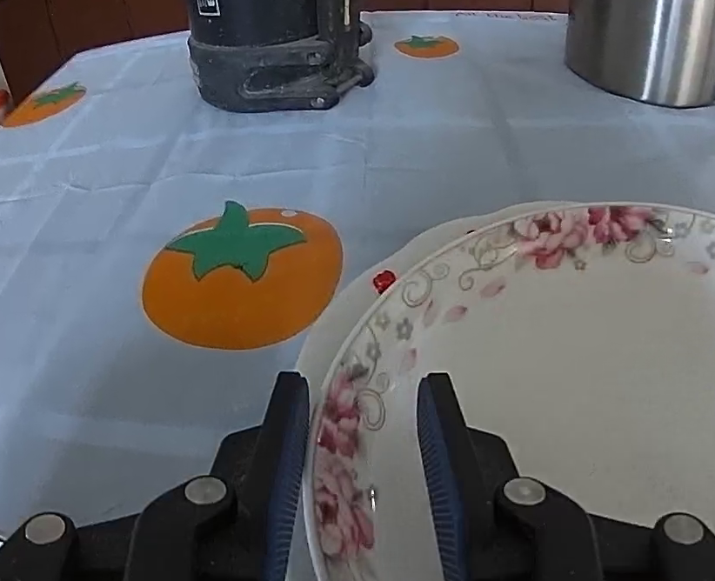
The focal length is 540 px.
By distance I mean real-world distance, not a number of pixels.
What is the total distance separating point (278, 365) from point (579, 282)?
4.21 inches

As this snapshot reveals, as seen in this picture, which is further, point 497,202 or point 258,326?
point 497,202

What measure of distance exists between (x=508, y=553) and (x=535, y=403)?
0.089m

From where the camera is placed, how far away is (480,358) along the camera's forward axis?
0.518 feet

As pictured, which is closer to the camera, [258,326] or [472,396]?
[472,396]

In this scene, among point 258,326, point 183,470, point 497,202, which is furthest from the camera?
point 497,202

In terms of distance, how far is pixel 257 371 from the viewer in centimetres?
18.5

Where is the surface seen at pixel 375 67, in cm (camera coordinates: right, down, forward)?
(1.3, -16.4, 37.0)

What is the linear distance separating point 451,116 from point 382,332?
0.202 m

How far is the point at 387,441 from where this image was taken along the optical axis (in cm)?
13.4

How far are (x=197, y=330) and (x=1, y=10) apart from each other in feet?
8.069

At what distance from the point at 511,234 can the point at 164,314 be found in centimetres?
13.7

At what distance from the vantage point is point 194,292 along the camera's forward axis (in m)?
0.216

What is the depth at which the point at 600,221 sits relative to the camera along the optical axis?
0.545ft

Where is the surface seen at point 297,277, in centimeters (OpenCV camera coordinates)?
(-2.4, -0.5, 21.8)

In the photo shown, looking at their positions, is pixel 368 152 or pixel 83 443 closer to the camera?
pixel 83 443

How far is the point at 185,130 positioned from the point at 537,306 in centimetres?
25.4

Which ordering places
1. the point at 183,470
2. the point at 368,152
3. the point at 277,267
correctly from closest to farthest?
the point at 183,470 → the point at 277,267 → the point at 368,152

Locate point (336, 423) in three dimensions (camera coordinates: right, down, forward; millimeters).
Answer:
(-5, 32, 124)

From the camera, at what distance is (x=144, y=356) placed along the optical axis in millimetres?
193

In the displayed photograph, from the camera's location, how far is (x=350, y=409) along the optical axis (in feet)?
0.428

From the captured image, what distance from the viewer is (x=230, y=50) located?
0.301 metres

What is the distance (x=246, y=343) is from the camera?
19.5cm
